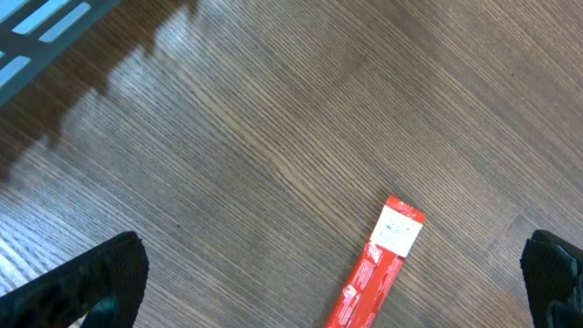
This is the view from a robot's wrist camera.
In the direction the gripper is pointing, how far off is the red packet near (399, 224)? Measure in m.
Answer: about 0.127 metres
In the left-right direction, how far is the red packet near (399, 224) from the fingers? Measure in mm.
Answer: right 43 millimetres
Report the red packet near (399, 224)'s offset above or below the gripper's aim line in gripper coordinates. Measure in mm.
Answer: down 104 millimetres
